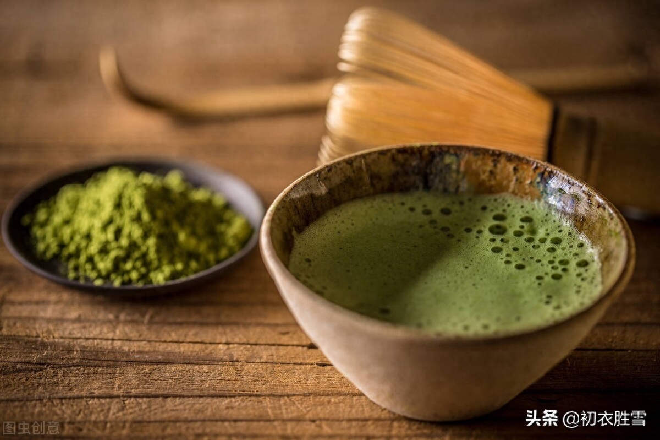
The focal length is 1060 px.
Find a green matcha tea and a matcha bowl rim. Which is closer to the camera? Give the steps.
Green matcha tea: at (449, 263), depth ≈ 28.7 cm
Matcha bowl rim: at (418, 332), depth ≈ 24.4 cm
Compare the depths: 24.4 < 28.7
Closer: matcha bowl rim
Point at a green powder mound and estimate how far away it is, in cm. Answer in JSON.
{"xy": [135, 228], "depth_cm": 34.8}
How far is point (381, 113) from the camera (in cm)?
37.8
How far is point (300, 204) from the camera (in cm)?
29.4
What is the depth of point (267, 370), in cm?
30.9
